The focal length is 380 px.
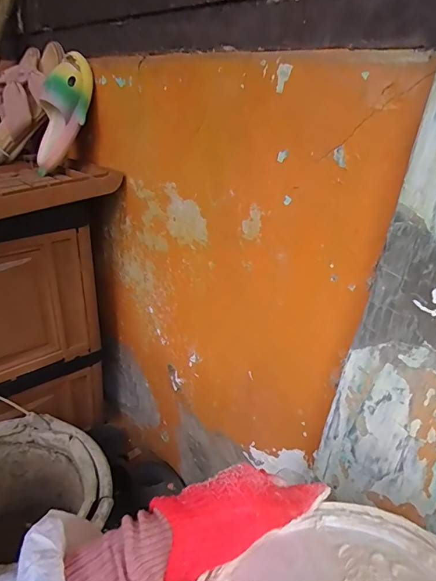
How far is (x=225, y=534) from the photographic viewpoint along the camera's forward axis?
0.925 feet

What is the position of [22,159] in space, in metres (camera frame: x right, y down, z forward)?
(-0.387, -0.261, 0.734)

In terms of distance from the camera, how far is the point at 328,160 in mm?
360

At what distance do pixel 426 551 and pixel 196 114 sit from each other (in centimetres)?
48.6

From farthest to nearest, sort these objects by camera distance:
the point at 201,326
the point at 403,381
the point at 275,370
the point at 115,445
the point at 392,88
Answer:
the point at 115,445
the point at 201,326
the point at 275,370
the point at 403,381
the point at 392,88

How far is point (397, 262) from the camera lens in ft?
1.050

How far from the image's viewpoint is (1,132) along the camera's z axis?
0.692 metres

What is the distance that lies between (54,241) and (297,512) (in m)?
0.523

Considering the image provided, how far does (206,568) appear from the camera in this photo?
278 millimetres

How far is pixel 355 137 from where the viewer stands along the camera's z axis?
1.102ft

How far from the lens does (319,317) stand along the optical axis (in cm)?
43.6

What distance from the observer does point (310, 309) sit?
0.442m

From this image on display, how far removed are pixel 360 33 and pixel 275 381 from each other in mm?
397

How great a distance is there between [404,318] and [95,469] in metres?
0.557

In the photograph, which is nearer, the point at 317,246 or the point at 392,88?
the point at 392,88

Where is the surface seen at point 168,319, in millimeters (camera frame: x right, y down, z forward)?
(-86, 51, 662)

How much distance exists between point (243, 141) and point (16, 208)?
322 millimetres

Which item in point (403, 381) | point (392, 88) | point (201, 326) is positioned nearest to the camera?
point (392, 88)

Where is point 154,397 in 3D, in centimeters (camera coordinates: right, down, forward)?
(-13.4, 22.4, 80.2)

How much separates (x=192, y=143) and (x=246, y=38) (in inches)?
5.48

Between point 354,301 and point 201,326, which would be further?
point 201,326

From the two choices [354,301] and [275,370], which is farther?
[275,370]

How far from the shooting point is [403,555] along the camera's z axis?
10.93 inches
